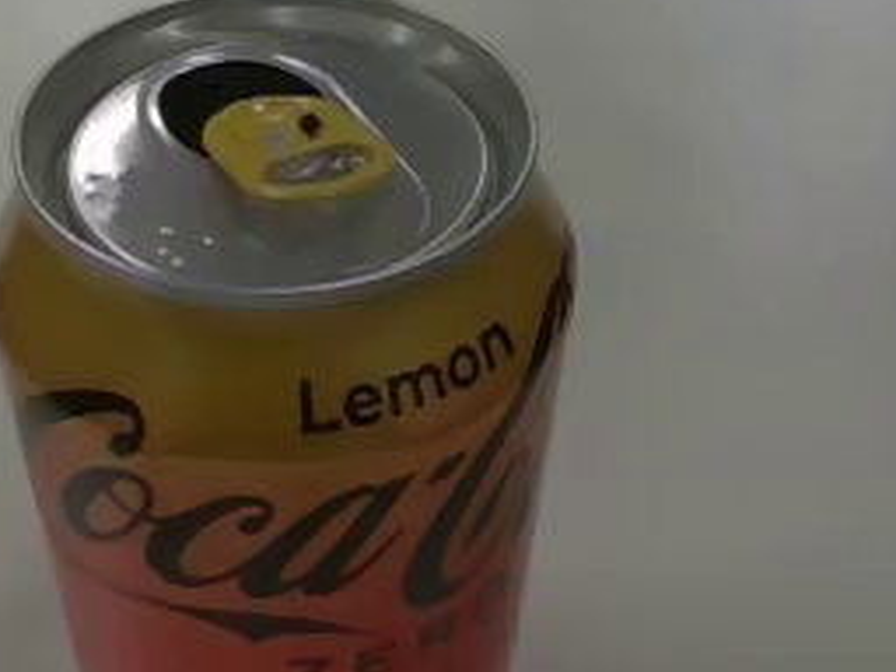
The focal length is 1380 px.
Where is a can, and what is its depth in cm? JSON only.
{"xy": [292, 446], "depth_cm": 13.5}
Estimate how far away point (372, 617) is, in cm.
15.7
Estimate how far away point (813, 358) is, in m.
0.293
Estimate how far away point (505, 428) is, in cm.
14.7
